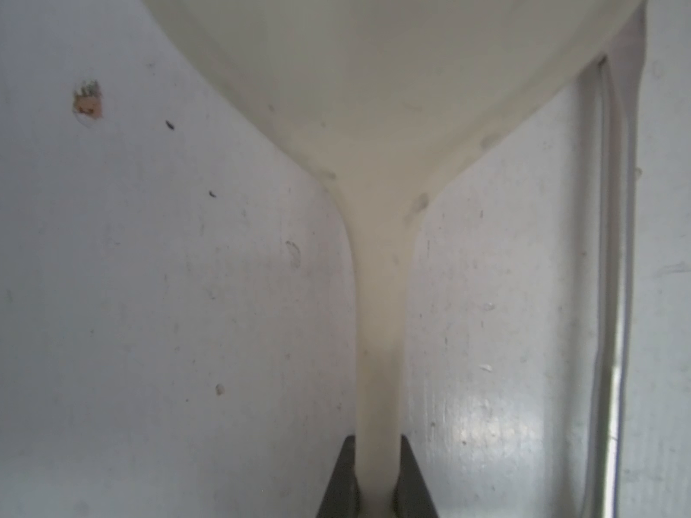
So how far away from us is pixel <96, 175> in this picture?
107 millimetres

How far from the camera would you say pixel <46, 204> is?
109 millimetres

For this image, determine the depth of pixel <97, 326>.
107 millimetres

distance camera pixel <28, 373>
108 millimetres

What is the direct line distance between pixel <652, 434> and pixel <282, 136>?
153 millimetres

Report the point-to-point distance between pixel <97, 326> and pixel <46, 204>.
43 millimetres

